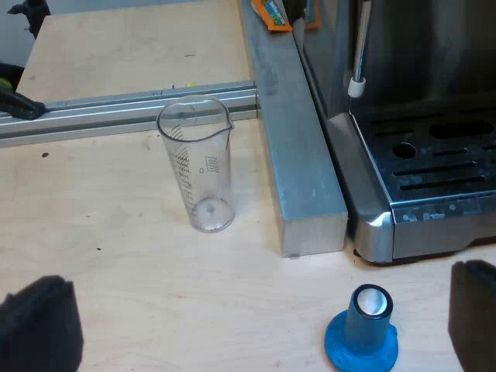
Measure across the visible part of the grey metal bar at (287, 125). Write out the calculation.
Actual size ≈ 5.2 cm
Edges: (262, 130), (318, 121)
Size in the image = √((318 − 262)² + (130 − 121)²) = 57 px
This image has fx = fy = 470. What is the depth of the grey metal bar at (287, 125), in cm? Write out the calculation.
Distance from the camera = focal length × actual size ÷ size in the image = 470 × 5.2 ÷ 57 = 42.9 cm
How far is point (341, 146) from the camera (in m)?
0.404
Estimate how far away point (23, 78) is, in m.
0.582
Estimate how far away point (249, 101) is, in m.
0.497
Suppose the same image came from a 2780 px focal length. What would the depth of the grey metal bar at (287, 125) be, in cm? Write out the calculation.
Distance from the camera = focal length × actual size ÷ size in the image = 2780 × 5.2 ÷ 57 = 253.6 cm
